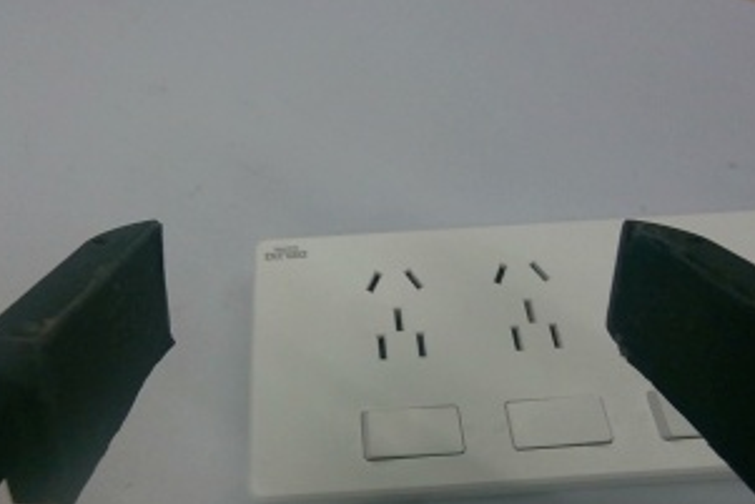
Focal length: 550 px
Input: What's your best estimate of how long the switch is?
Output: I'd put the switch at 29 mm.
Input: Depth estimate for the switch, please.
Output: It's 162 mm away.
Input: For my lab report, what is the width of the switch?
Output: I'd put it at 14 mm.
